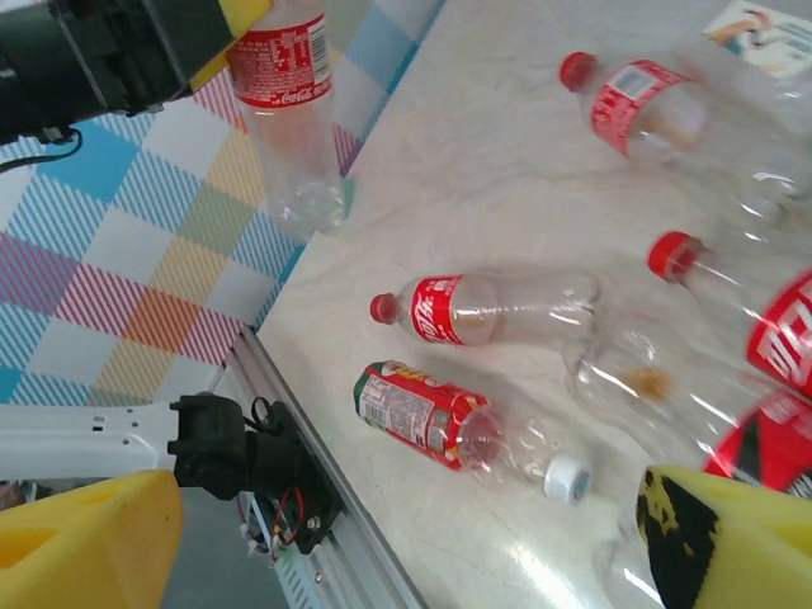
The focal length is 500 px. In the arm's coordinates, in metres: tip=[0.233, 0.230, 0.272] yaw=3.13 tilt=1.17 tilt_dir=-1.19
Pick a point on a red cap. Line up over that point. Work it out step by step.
Red cap: at (675, 253)
Spot straight below the gripper: (750, 570)
Error right in the picture ≈ 0.026 m (measured in the arm's xy plane; from this camera angle, the point appears left of the landing spot)
Error up in the picture ≈ 0.166 m
Picture right, in the arm's axes = (cos(yaw), sin(yaw)) = (cos(3.13), sin(3.13)) = (-1.000, 0.012)
Picture up, in the arm's axes = (-sin(yaw), cos(yaw)) = (-0.012, -1.000)
Move = error right × picture right + error up × picture up = 0.026 × (-1.000, 0.012) + 0.166 × (-0.012, -1.000) = (-0.028, -0.166) m
Target = tip + move = (0.233, 0.230) + (-0.028, -0.166) = (0.205, 0.064) m
Length of the move = √((-0.028)² + (-0.166)²) = 0.168 m
Already lined up (within 0.02 m)? 0.168 ≥ 0.02, so no
